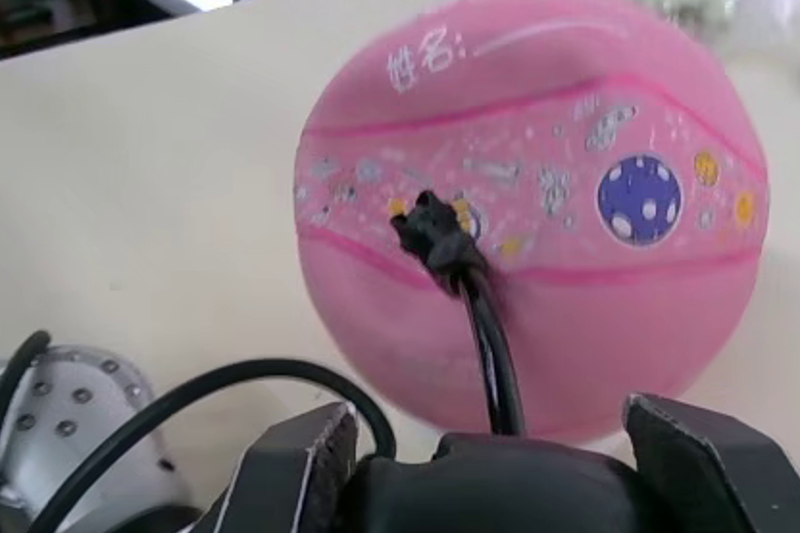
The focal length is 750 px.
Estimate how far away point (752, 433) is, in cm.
7.6
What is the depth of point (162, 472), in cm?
23.0
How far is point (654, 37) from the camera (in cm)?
24.3
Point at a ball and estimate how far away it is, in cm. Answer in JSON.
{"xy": [591, 141], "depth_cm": 22.1}
